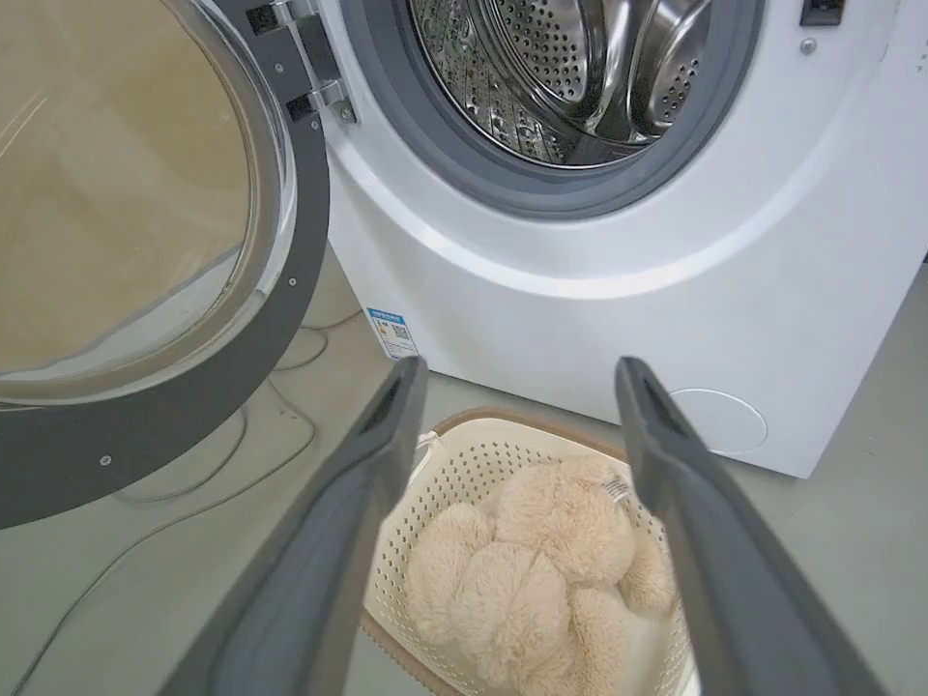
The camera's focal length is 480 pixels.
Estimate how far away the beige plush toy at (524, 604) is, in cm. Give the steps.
Actual size ≈ 20.0 cm
Edge pixels: (459, 644), (643, 534)
Apparent size = √((643 − 459)² + (644 − 534)²) = 214 px
Distance = focal length × actual size ÷ apparent size = 480 × 20.0 ÷ 214 = 44.9 cm
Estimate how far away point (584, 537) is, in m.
0.433
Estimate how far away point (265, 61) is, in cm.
39.8
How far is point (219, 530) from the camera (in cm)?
63.9
